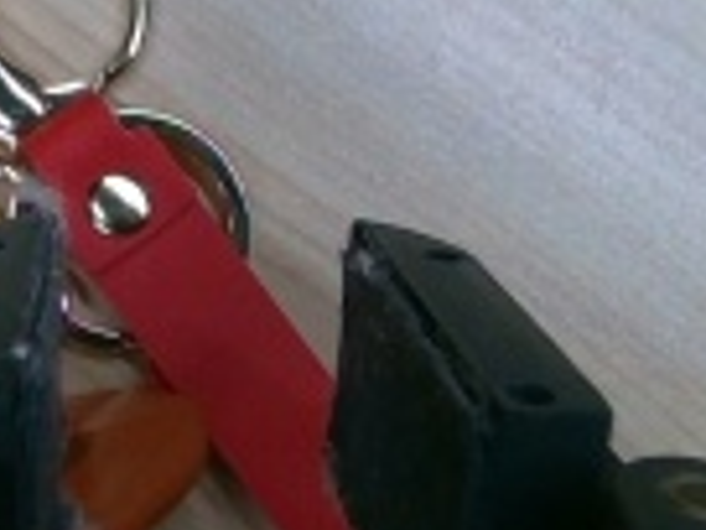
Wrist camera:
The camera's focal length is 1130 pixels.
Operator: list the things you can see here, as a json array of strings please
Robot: ["red strap keychain", "metal rings", "orange-brown object", "black gripper fingers", "light wood-look surface"]
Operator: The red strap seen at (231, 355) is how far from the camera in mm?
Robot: 134 millimetres
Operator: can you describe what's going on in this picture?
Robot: a red strap with a silver rivet and metal rings lies on a light, wood-look surface, with an orange-brown object beside it. two dark gripper fingers reach in from the left and the lower right, on either side of the strap. the picture is a bit blurry.
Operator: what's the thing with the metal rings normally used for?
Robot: it's normally used to hold keys together so they're easy to carry and find.
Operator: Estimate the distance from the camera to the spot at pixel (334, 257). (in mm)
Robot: 147 millimetres
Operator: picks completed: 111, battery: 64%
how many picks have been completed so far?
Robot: 111 picks
